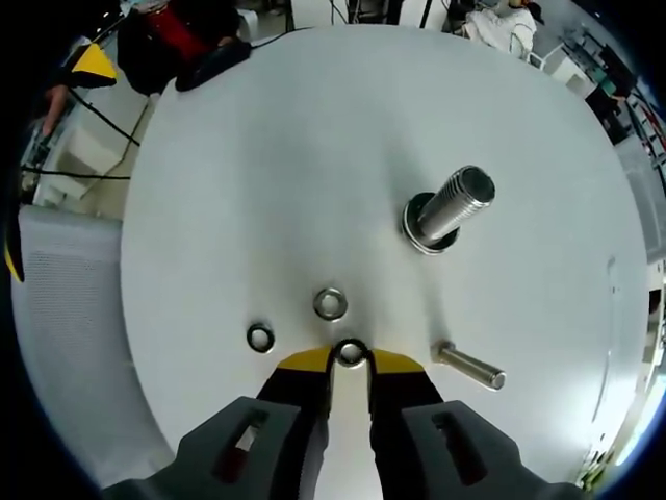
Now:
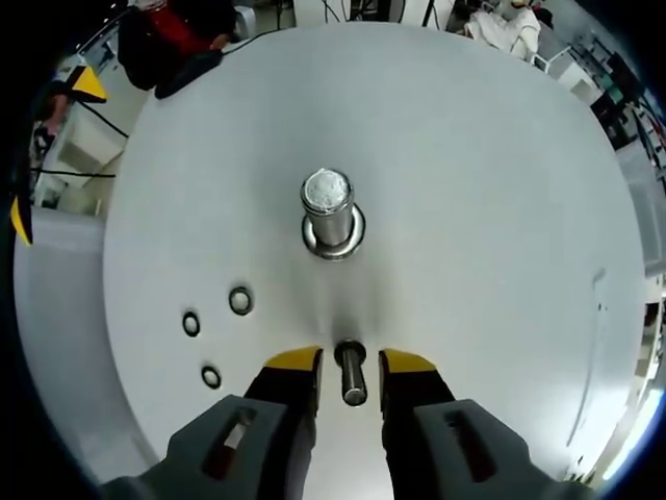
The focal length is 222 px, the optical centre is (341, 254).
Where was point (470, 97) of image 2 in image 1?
[501, 105]
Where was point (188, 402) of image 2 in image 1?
hidden
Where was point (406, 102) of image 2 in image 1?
[455, 108]
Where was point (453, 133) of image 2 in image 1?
[496, 139]
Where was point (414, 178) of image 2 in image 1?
hidden
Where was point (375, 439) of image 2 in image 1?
hidden
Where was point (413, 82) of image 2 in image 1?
[455, 89]
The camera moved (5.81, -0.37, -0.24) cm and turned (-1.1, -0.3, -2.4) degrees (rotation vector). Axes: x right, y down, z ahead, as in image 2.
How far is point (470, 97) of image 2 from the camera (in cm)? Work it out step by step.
Match in image 1: (501, 105)
Lens distortion: too large to triangulate
Depth by eye ≈ 16.1 cm
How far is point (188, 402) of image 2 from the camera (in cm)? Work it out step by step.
Match in image 1: hidden, so can't triangulate
Depth by eye ≈ 11.7 cm
